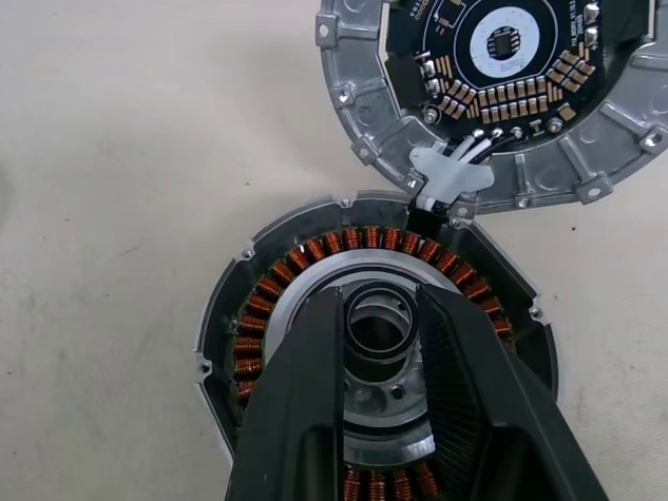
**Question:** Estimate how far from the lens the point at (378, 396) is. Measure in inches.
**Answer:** 4.0 in

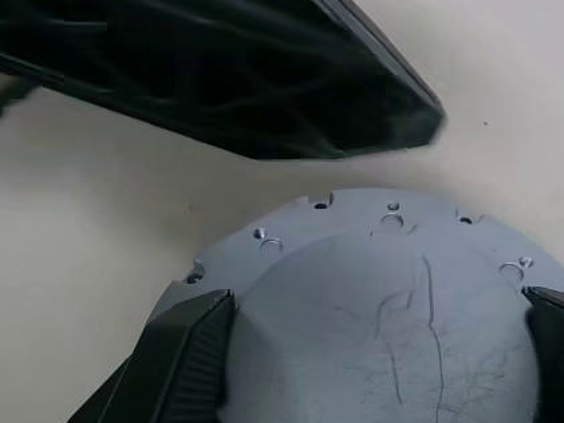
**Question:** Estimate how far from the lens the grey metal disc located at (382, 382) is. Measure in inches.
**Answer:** 3.2 in

